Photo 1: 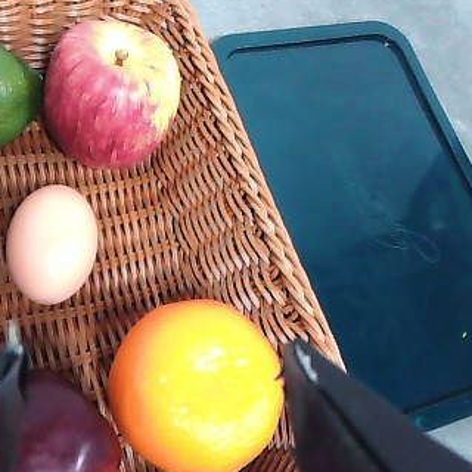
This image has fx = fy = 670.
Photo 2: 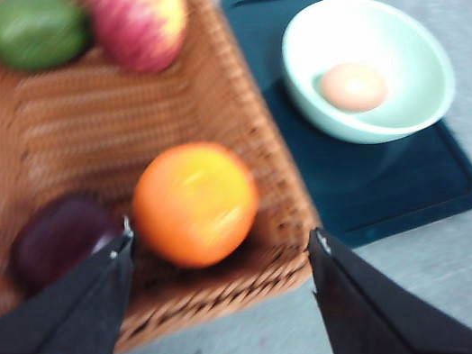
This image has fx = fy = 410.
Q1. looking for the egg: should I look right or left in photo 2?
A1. Right

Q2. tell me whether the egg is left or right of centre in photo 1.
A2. Left

